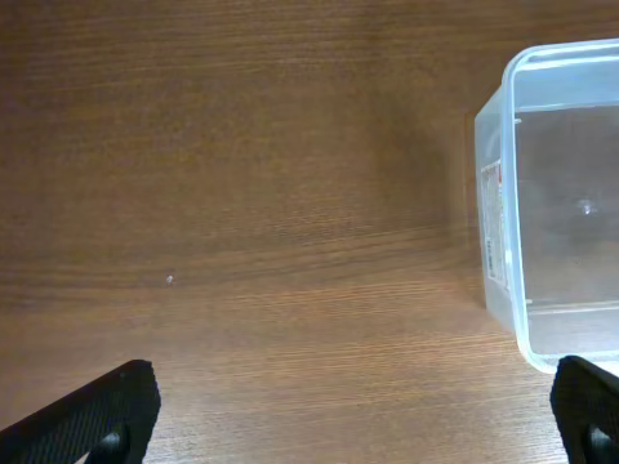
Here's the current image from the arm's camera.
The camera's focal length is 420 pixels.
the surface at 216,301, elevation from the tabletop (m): 0.00
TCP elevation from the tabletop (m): 0.24
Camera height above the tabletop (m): 0.33
